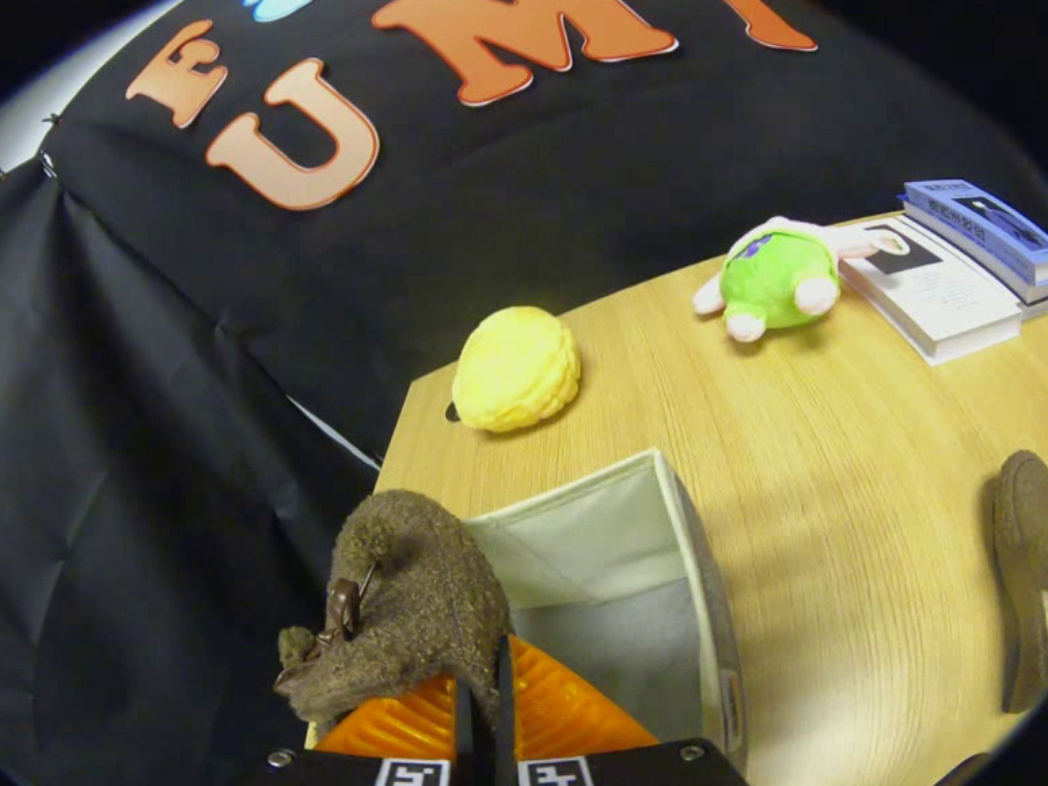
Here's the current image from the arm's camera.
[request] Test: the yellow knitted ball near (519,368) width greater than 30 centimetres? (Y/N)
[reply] N
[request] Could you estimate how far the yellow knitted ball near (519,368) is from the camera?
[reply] That's 44.9 centimetres.
